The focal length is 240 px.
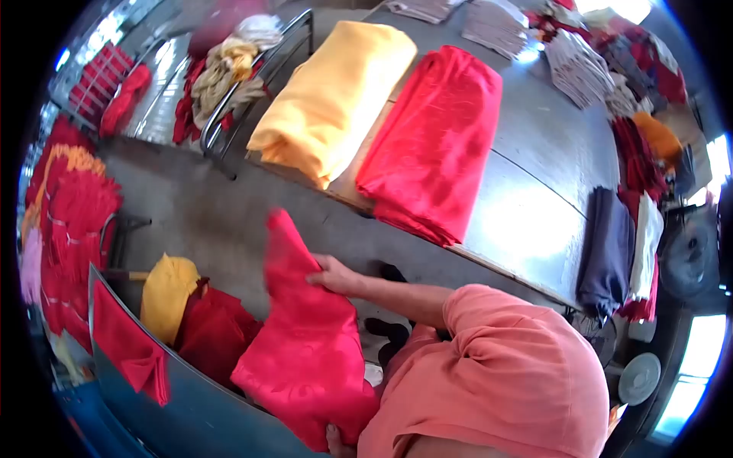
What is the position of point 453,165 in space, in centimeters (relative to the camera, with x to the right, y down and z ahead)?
(20.5, -18.1, 58.5)

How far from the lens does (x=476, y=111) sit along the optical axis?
2.029 ft

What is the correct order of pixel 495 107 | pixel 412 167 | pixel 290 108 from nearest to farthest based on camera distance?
pixel 290 108, pixel 412 167, pixel 495 107

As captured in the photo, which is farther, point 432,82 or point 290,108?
point 432,82

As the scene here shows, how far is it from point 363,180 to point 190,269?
1090 mm

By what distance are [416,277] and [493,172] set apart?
2.616 ft

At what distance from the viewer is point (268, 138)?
1.598ft

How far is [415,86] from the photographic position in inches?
25.85

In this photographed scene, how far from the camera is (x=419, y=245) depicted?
1282 millimetres

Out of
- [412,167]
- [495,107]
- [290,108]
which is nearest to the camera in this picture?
[290,108]

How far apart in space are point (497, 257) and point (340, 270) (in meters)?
0.478

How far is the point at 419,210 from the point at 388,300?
25.3 cm

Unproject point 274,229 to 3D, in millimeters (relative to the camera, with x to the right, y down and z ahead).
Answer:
(-230, -9, 497)

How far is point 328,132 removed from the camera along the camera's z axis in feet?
1.628

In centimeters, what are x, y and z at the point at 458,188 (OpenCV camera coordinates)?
(21.3, -11.8, 58.2)

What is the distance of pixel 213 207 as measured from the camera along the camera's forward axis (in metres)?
1.219

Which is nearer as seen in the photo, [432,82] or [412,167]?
[412,167]

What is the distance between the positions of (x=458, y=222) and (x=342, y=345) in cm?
40.8

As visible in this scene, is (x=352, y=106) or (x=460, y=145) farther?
(x=460, y=145)

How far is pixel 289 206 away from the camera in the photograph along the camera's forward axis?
1.312 m

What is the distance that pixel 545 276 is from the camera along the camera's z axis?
648 mm

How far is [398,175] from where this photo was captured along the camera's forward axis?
0.579 m

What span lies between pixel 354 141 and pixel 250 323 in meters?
0.953
